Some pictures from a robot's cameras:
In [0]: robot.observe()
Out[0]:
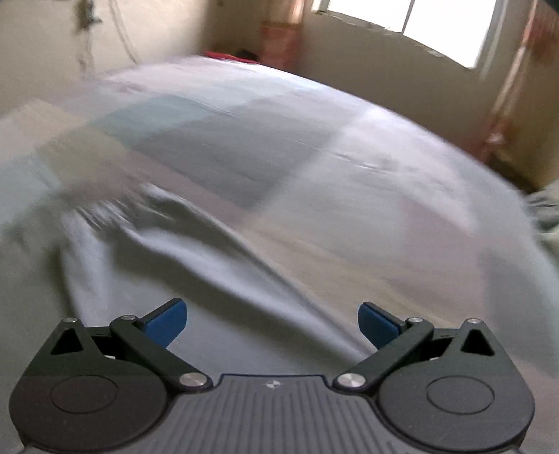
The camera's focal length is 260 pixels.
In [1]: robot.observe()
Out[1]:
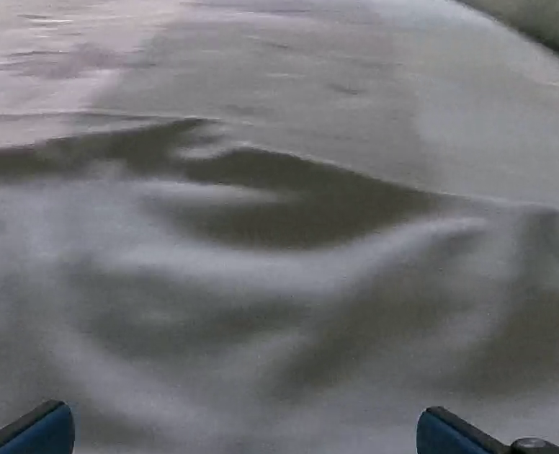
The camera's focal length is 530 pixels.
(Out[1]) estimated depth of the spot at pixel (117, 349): 18.2 cm
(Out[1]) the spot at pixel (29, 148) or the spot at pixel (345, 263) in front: The spot at pixel (345, 263)
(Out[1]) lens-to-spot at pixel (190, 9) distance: 59.9 cm
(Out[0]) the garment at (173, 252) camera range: 24.8 cm
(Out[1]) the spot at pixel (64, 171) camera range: 27.1 cm
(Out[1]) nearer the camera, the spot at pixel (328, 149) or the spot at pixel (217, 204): The spot at pixel (217, 204)
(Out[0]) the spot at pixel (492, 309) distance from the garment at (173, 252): 43.0 cm
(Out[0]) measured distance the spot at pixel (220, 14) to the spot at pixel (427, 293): 286.3 cm
